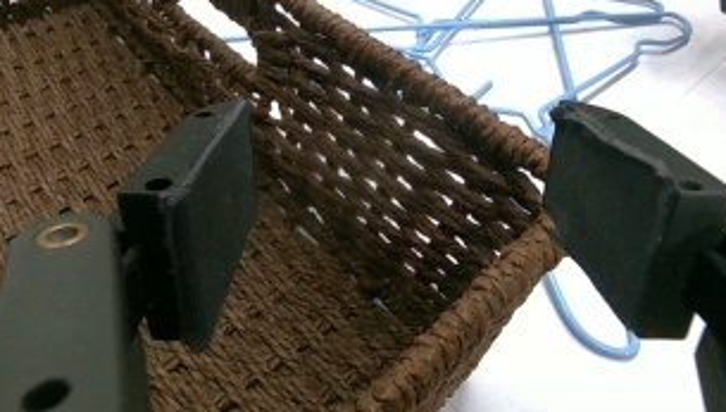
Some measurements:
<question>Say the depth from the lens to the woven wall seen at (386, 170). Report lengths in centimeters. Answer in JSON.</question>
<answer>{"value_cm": 18.8}</answer>
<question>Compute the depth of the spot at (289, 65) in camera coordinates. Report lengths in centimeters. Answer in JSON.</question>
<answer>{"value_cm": 20.7}</answer>
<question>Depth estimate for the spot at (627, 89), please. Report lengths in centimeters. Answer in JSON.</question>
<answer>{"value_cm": 36.0}</answer>
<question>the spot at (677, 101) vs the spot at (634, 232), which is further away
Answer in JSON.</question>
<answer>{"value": "spot at (677, 101)"}</answer>
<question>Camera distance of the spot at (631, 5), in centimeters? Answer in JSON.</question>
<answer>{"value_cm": 43.8}</answer>
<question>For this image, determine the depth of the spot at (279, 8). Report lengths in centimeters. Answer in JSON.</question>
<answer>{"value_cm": 20.2}</answer>
